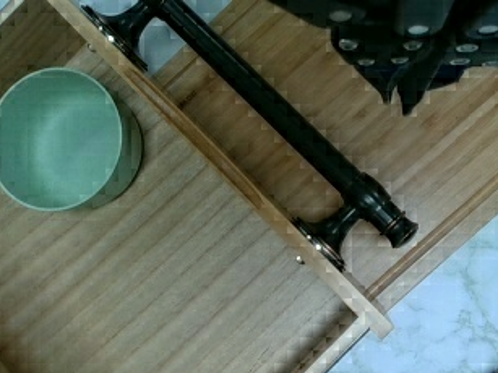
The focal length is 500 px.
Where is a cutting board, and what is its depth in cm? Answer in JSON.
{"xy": [469, 162], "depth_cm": 42.6}
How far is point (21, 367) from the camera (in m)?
0.43
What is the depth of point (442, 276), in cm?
43.2
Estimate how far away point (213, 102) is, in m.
0.45
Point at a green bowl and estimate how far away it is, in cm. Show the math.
Pixel: (59, 138)
Edges: (65, 68), (65, 210)
Size in pixels = 210 - 68 = 142 px
Real size: about 11.6 cm
Depth = focal length * real size / size in pixels = 500 * 11.6 / 142 = 40.8 cm
